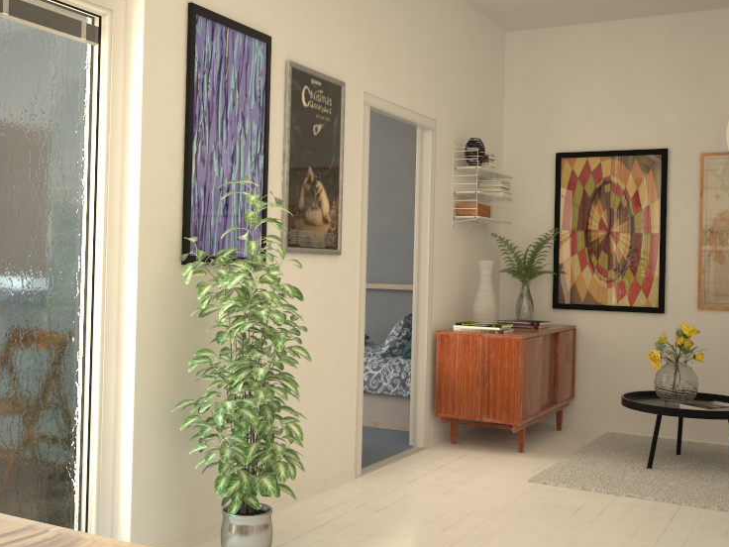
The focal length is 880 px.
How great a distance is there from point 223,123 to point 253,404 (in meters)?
1.20

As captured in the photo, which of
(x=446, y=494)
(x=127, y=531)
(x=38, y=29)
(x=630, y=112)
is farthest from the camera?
(x=630, y=112)

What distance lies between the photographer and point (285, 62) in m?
3.94

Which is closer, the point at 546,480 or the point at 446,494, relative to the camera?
the point at 446,494

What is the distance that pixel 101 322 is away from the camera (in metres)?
3.10

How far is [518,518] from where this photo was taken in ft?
13.0

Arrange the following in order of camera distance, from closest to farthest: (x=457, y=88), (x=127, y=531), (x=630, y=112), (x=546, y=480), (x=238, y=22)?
(x=127, y=531) < (x=238, y=22) < (x=546, y=480) < (x=457, y=88) < (x=630, y=112)

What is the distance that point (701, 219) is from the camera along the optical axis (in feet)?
19.5

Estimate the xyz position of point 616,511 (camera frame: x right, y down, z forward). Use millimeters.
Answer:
(1174, 1109, 4125)

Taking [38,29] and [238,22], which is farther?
[238,22]

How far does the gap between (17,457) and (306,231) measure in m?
1.72

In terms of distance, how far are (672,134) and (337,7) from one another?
284 cm

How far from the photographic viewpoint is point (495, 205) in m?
6.48

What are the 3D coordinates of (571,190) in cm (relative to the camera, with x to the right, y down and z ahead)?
(149, -60, 634)

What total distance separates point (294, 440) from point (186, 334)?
0.61 meters

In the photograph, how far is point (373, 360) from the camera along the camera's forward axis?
6.15 m

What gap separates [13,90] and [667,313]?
4.66 meters

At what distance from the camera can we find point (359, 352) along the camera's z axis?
462 centimetres

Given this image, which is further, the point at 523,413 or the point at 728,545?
the point at 523,413

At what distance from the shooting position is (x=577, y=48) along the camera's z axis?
634 cm

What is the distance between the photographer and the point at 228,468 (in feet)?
10.1

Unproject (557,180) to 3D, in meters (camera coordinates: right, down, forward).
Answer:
(1.40, -0.67, 6.39)

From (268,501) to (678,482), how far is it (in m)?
2.20
